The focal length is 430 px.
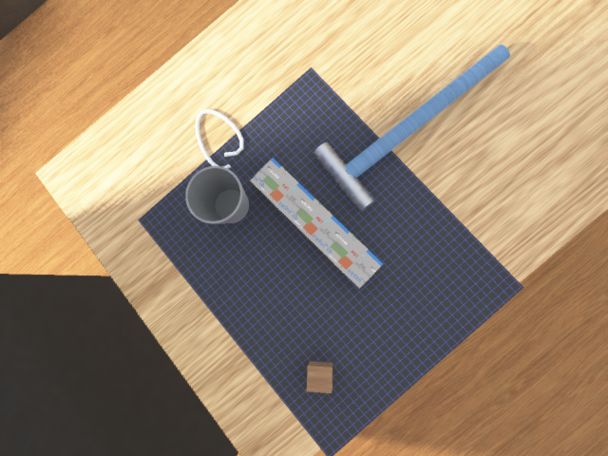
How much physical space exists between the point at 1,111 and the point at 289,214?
172.3cm

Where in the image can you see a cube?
(319,377)

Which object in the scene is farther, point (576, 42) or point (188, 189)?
point (576, 42)

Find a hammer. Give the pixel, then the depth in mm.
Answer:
[403,130], 605 mm

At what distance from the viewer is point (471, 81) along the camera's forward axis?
1.984 ft

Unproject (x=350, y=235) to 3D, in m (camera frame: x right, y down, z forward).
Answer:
(0.063, 0.010, 0.583)

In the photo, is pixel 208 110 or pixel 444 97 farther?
pixel 208 110

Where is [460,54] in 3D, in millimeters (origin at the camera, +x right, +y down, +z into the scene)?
(232, -257, 636)

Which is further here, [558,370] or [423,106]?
[558,370]

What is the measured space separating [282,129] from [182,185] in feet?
0.575

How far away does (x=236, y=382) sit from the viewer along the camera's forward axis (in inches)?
24.13

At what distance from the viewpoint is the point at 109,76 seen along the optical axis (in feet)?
5.592

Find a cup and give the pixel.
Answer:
[217,196]

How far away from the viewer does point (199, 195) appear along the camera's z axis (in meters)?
0.595

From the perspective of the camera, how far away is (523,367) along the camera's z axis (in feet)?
4.622

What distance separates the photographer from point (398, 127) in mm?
607

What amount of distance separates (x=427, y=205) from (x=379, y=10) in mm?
311

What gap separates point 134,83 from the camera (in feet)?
5.541

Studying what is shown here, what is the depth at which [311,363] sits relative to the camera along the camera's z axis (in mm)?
590

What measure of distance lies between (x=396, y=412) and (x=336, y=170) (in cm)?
111.5
